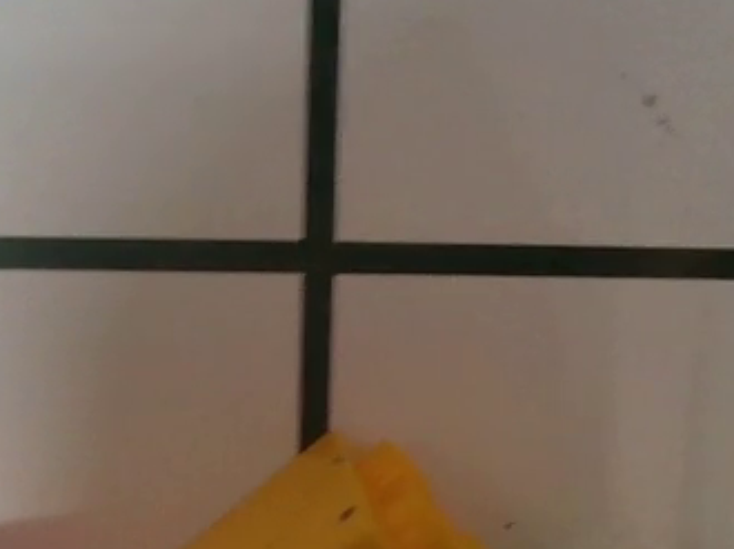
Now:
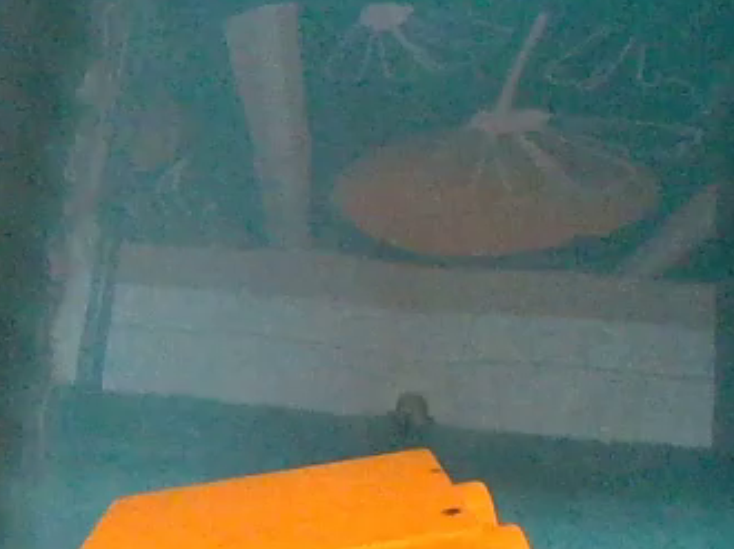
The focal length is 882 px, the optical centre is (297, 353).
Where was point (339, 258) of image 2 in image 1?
out of view
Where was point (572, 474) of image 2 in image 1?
out of view
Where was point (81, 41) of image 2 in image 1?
out of view
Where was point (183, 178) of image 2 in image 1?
out of view
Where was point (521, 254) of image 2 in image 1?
out of view
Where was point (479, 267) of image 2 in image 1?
out of view
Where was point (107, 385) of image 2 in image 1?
out of view
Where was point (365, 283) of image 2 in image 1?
out of view
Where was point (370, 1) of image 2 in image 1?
out of view
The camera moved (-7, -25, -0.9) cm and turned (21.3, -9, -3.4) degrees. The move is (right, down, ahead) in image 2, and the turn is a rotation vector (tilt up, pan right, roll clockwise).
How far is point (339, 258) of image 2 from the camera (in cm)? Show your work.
Match in image 1: out of view, so can't triangulate
Estimated depth ≈ 16.4 cm
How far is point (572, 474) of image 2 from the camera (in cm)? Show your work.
Match in image 1: out of view, so can't triangulate
Estimated depth ≈ 15.2 cm
